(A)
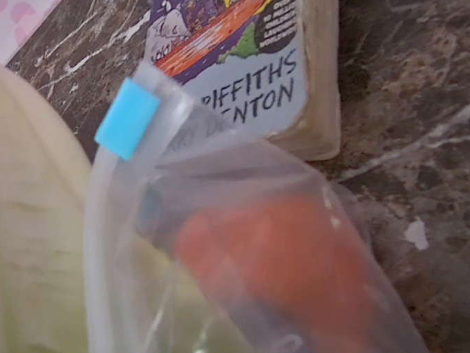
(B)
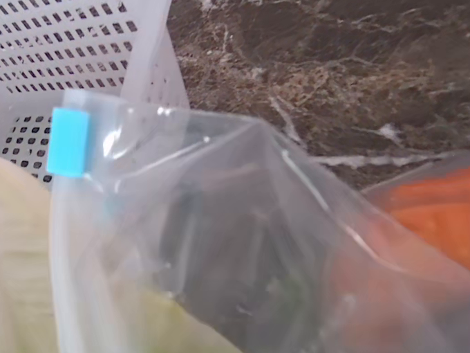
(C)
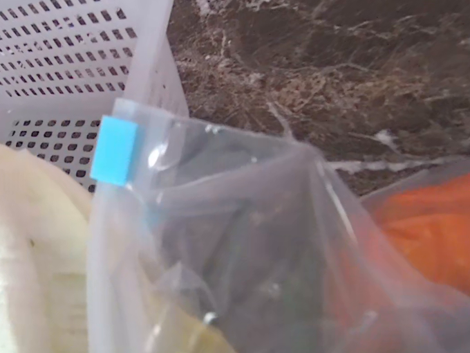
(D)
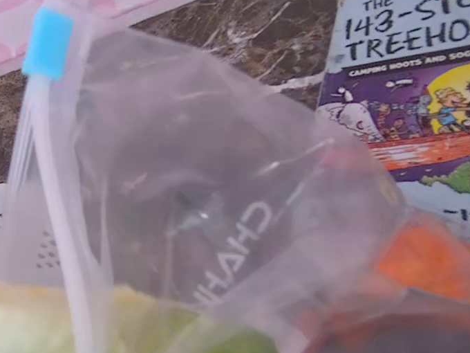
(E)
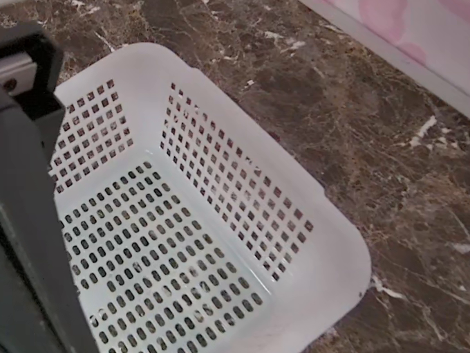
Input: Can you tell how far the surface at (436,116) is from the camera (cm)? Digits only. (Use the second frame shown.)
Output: 25.8
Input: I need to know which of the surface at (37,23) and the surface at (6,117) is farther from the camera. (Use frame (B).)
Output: surface at (6,117)
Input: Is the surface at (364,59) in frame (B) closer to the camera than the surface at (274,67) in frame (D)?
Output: yes
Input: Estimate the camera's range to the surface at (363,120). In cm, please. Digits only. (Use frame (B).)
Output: 27.0
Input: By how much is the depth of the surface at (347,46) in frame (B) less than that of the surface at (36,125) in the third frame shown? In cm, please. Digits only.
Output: 8.2
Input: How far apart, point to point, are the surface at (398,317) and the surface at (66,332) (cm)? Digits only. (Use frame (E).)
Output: 36.7
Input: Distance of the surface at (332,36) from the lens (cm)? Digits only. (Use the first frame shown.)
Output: 24.7
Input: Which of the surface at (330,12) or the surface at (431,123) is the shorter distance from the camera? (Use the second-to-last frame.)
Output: surface at (431,123)
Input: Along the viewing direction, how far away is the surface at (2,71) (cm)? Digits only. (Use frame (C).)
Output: 34.4
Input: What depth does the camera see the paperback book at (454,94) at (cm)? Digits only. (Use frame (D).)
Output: 35.3
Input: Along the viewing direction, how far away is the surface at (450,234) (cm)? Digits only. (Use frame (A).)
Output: 21.4
